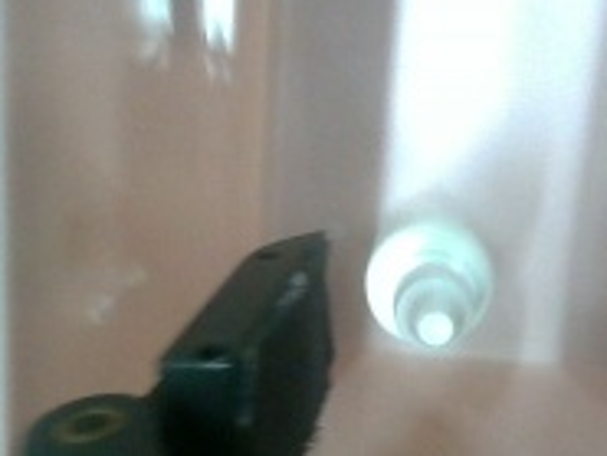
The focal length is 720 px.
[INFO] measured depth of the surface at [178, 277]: 22.6 centimeters.
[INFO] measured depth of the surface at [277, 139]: 21.2 centimeters.
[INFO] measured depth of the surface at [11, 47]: 22.0 centimeters.
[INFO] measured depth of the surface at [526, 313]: 20.9 centimeters.
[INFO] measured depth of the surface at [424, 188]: 20.7 centimeters.
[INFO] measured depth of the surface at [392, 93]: 20.4 centimeters.
